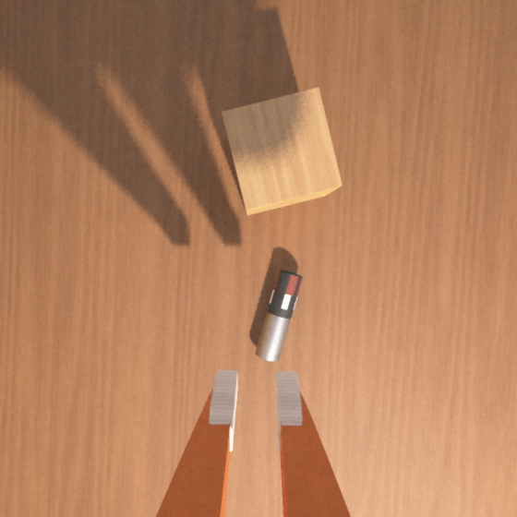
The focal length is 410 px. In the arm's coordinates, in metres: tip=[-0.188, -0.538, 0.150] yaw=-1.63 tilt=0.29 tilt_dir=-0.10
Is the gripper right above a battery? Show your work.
Battery: at (279, 316)
Where the gripper would land: (255, 344)
Gap right in the image ~ 0.013 m
Gap up in the image ~ 0.020 m
Image right, in the arm's axes = (cos(yaw), sin(yaw)) = (cos(-1.63), sin(-1.63)) = (-0.059, -0.998)
Image up, in the arm's axes = (-sin(yaw), cos(yaw)) = (0.998, -0.059)
Move = gap right * image right + gap up * image up = 0.013 * (-0.059, -0.998) + 0.020 * (0.998, -0.059) = (0.019, -0.014) m
Goal = tip + move = (-0.188, -0.538) + (0.019, -0.014) = (-0.169, -0.552) m
Distance to move = sqrt(0.019**2 + (-0.014)**2) = 0.024 m
Lined up (within 0.02 m)? 0.024 >= 0.02, so no
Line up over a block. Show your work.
Block: at (282, 150)
Where the gripper would land: (255, 344)
Gap right in the image ~ 0.011 m
Gap up in the image ~ 0.103 m
Image right, in the arm's axes = (cos(yaw), sin(yaw)) = (cos(-1.63), sin(-1.63)) = (-0.059, -0.998)
Image up, in the arm's axes = (-sin(yaw), cos(yaw)) = (0.998, -0.059)
Move = gap right * image right + gap up * image up = 0.011 * (-0.059, -0.998) + 0.103 * (0.998, -0.059) = (0.102, -0.017) m
Goal = tip + move = (-0.188, -0.538) + (0.102, -0.017) = (-0.086, -0.555) m
Distance to move = sqrt(0.102**2 + (-0.017)**2) = 0.103 m
Lined up before the move (within 0.02 m)? 0.103 >= 0.02, so no
